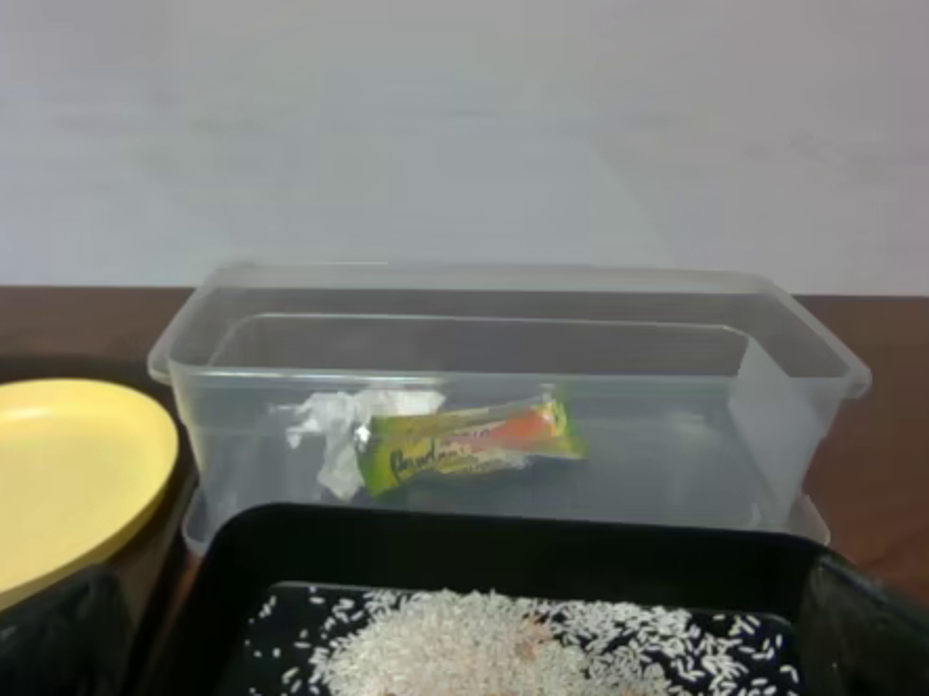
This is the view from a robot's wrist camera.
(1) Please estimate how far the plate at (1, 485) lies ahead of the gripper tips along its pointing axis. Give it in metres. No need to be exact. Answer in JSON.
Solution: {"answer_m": 0.24}
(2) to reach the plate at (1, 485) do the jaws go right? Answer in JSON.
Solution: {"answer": false}
